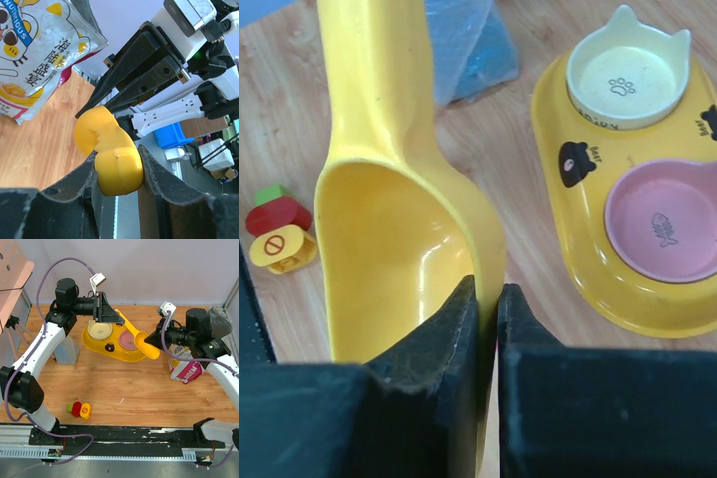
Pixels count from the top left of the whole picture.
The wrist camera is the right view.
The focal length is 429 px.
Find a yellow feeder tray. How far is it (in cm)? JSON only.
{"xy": [648, 299], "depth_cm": 39.4}
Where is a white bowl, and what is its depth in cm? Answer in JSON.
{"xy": [629, 75], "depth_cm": 48.6}
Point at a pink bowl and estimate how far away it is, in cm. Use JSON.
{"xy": [674, 219], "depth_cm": 43.6}
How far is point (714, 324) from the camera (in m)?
0.411
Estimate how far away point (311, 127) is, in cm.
55.9
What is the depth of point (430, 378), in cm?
6.9
